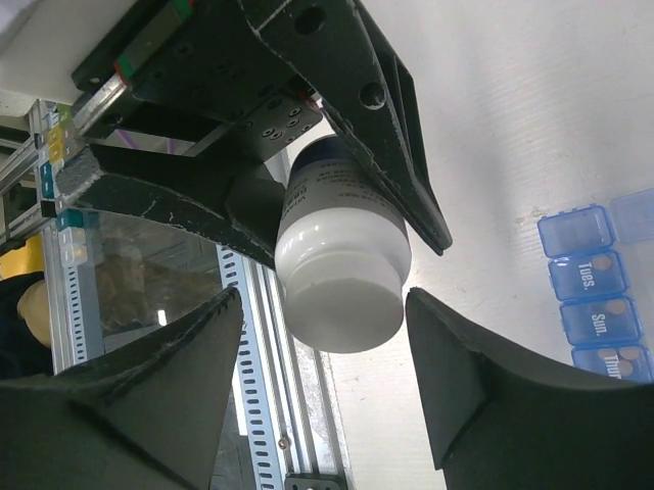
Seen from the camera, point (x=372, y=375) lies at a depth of 35cm.
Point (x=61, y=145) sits 63cm from the camera.
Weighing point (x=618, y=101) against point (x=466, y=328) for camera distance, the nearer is point (x=466, y=328).
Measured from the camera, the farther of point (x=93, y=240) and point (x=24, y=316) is point (x=24, y=316).
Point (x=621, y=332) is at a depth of 24cm.
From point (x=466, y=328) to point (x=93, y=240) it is 67cm.
